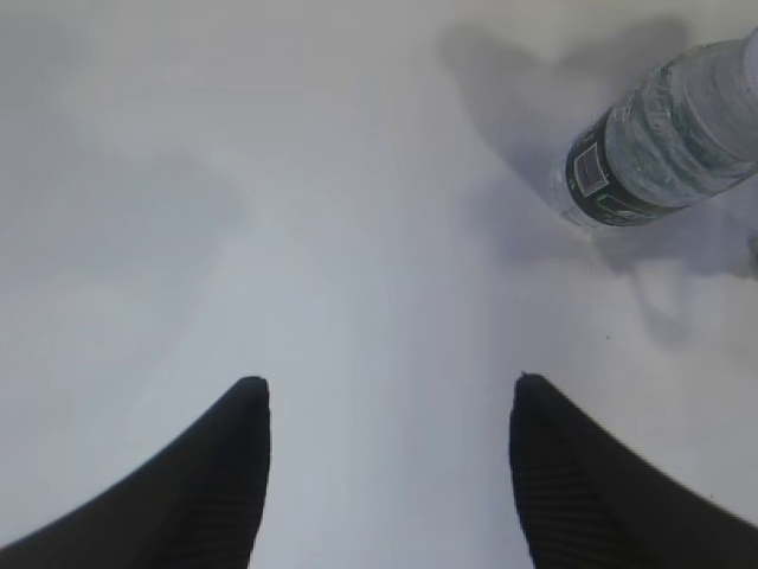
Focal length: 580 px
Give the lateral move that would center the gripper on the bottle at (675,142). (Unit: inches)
right by 4
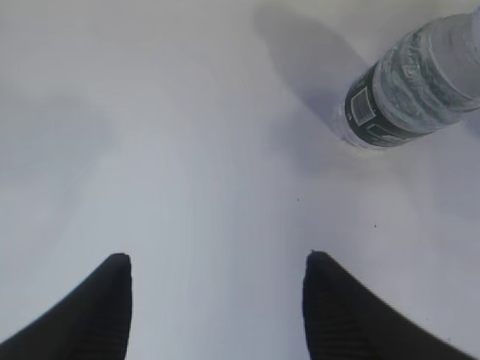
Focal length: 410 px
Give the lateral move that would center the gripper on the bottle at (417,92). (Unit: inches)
right by 4
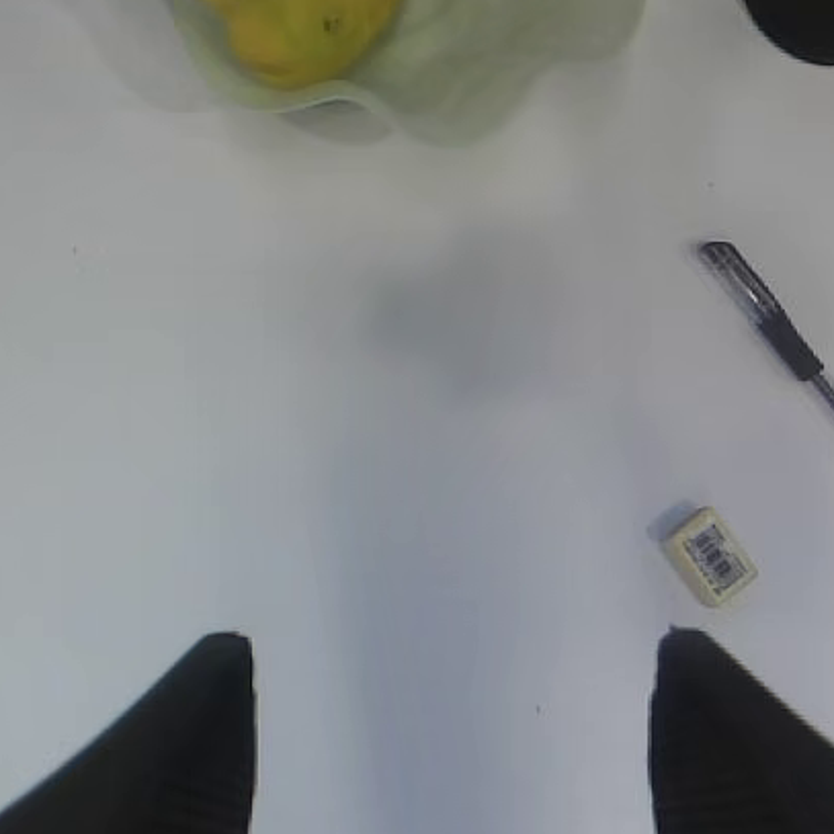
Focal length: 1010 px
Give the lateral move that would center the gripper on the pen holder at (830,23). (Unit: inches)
right by 6
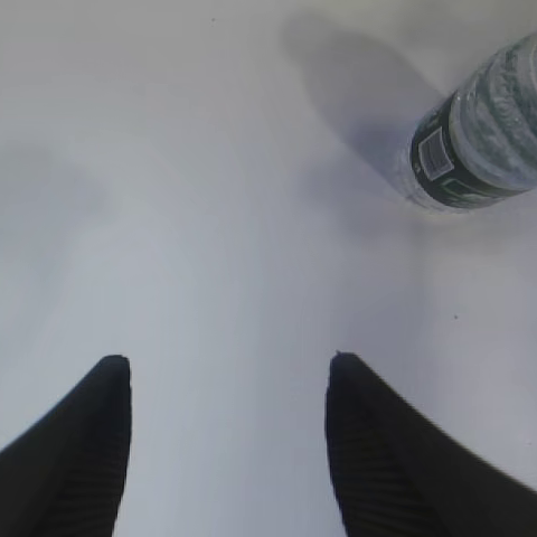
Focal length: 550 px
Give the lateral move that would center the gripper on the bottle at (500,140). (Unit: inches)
right by 4
